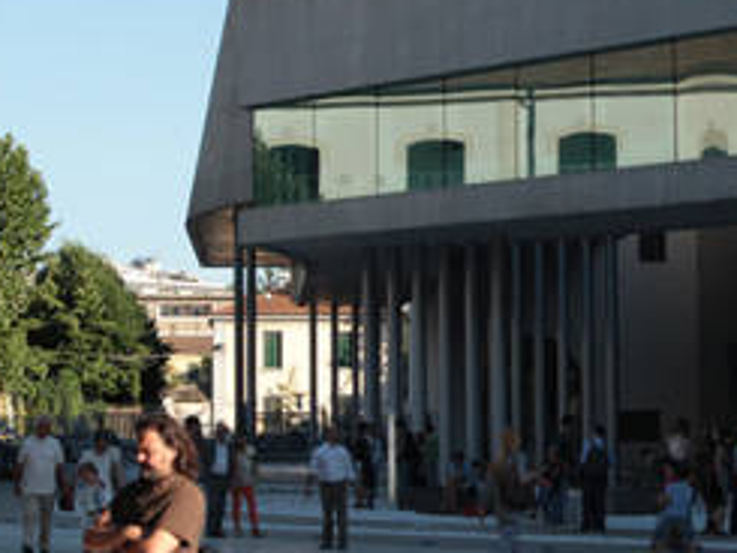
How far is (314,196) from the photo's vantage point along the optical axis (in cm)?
4138

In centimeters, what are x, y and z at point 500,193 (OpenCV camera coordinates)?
(232, -145, 3744)

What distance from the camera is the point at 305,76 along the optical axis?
4196 cm

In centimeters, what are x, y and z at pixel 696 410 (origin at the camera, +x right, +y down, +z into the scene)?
(726, 296, 4735)

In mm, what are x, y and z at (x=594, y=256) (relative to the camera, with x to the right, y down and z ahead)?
(4521, -391, 42817)

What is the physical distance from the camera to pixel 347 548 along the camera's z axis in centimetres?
2862

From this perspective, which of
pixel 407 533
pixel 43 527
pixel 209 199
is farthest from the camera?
pixel 209 199

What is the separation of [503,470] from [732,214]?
16701 mm

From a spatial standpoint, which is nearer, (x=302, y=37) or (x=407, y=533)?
(x=407, y=533)

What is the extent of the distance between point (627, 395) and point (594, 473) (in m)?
18.0

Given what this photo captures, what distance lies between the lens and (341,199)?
40.8 meters

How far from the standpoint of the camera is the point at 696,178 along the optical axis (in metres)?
34.0

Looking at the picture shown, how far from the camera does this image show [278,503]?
142 ft

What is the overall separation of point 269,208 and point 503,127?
21.0 ft

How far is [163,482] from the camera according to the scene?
822 centimetres

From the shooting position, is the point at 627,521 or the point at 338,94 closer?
the point at 627,521

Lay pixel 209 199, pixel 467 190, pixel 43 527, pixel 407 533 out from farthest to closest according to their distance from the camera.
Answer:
pixel 209 199
pixel 467 190
pixel 407 533
pixel 43 527

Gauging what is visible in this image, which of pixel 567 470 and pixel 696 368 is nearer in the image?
pixel 567 470

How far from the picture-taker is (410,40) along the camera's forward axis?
3961 cm

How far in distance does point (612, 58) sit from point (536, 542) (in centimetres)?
1002

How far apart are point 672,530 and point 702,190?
11.1 metres

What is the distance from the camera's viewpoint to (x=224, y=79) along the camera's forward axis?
45.8 m

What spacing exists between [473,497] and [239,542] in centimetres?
743
